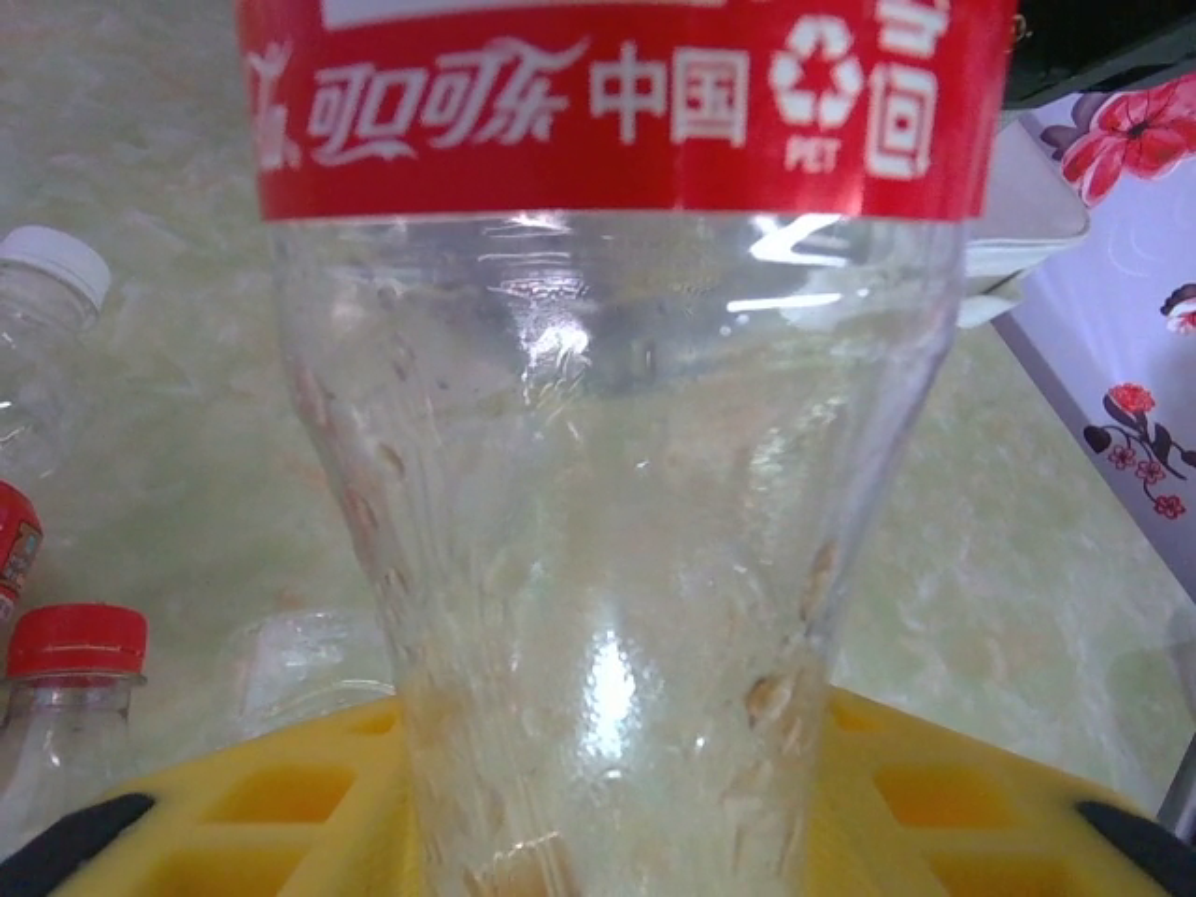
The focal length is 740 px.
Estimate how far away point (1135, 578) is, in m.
0.514
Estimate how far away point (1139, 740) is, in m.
0.435
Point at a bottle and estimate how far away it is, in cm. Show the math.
Pixel: (56, 279)
Edges: (55, 230), (55, 468)
Size in pixels = 468 − 230 = 238 px
Physical size ≈ 7.6 cm
Distance = focal length × physical size ÷ size in pixels = 740 × 7.6 ÷ 238 = 23.6 cm
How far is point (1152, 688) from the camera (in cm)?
46.6
